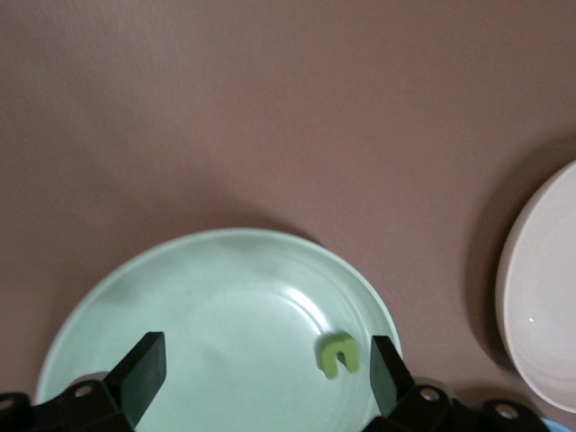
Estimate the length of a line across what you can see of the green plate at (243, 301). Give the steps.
Real span ≈ 17.7 cm
Edge pixels: (60, 330), (395, 330)
Apparent span = 395 - 60 = 335 px
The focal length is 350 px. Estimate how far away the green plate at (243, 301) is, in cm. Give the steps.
Distance from the camera = focal length · real span / apparent span = 350 · 17.7 / 335 = 18.5 cm
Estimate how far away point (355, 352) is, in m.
0.22
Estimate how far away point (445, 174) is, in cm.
23.2
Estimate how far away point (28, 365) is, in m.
0.19
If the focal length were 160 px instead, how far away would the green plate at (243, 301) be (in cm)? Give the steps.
Distance from the camera = focal length · real span / apparent span = 160 · 17.7 / 335 = 8.5 cm
